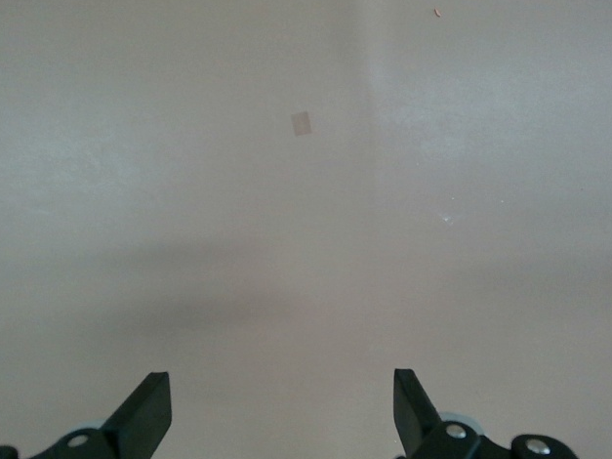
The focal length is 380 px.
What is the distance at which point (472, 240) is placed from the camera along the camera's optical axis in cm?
54.4

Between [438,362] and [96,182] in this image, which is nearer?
[96,182]

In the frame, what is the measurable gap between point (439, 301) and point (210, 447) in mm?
432

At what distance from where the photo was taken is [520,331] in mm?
565

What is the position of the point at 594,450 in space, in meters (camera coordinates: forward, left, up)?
(0.595, -0.463, -0.354)

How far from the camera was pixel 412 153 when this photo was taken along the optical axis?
0.526m

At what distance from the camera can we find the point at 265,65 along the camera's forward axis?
511 millimetres

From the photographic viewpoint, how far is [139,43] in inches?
20.00

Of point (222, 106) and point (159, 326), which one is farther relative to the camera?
point (159, 326)

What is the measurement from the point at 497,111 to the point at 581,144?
0.421 feet

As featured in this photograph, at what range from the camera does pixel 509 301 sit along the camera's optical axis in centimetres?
55.8

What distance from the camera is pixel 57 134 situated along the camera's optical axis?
1.730 ft

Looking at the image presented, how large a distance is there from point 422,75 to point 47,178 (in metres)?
0.542

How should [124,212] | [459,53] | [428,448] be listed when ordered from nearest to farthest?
[428,448] → [459,53] → [124,212]

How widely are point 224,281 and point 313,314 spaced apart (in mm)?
142

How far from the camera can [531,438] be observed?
99mm

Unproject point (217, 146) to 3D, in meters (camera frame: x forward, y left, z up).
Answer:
(0.527, 0.123, 0.114)

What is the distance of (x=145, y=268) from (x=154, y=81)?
262 mm

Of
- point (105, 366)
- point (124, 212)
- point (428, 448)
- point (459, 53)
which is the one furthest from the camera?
point (105, 366)

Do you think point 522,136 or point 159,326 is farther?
point 159,326

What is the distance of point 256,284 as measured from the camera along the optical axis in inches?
21.96

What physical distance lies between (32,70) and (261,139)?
12.66 inches

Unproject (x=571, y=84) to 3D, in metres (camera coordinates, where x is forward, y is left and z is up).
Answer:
(0.510, -0.360, 0.197)
